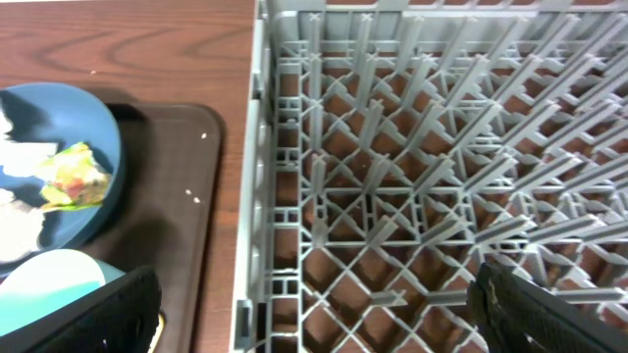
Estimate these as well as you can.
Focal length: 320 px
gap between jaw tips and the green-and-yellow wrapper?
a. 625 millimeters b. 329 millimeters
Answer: b.
